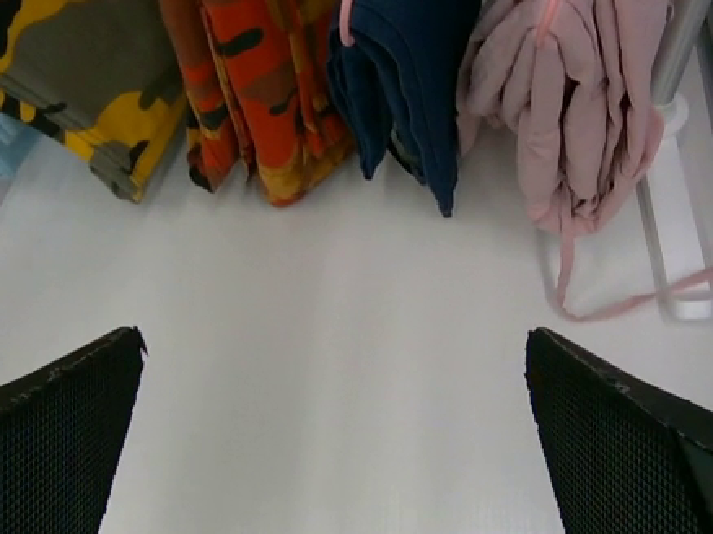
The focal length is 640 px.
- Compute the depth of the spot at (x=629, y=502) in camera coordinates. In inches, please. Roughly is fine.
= 4
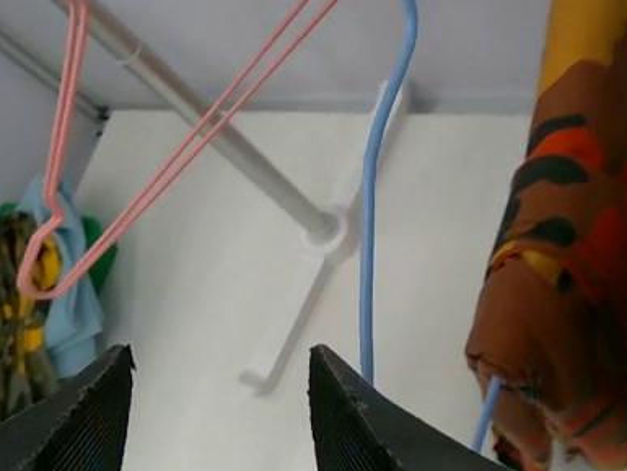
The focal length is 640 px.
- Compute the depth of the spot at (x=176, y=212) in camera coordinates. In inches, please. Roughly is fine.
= 32
